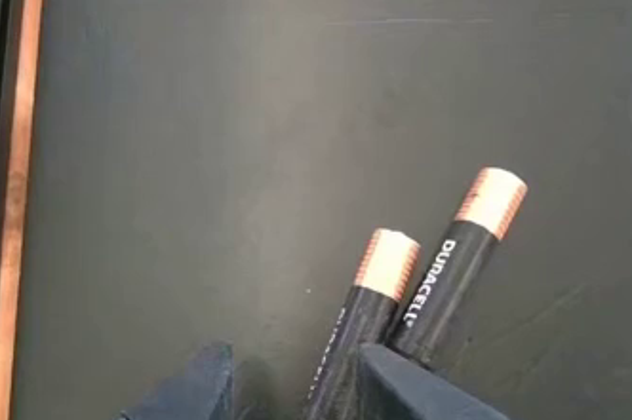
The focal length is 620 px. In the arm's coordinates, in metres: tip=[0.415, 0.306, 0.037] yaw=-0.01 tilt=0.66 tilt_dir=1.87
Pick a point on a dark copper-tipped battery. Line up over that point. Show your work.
Dark copper-tipped battery: pixel (379, 284)
Going straight down, the gripper lands at: (313, 386)
Gap right in the picture ≈ 0.015 m
Gap up in the picture ≈ 0.020 m
Picture right, in the arm's axes = (cos(yaw), sin(yaw)) = (cos(-0.01), sin(-0.01)) = (1.000, -0.010)
Picture up, in the arm's axes = (-sin(yaw), cos(yaw)) = (0.010, 1.000)
Move = gap right × picture right + gap up × picture up = 0.015 × (1.000, -0.010) + 0.020 × (0.010, 1.000) = (0.015, 0.020) m
New position = tip + move = (0.415, 0.306) + (0.015, 0.020) = (0.430, 0.326) m
Distance to move = √(0.015² + 0.020²) = 0.025 m
Lined up to begin with (within 0.02 m)? 0.025 ≥ 0.02, so no
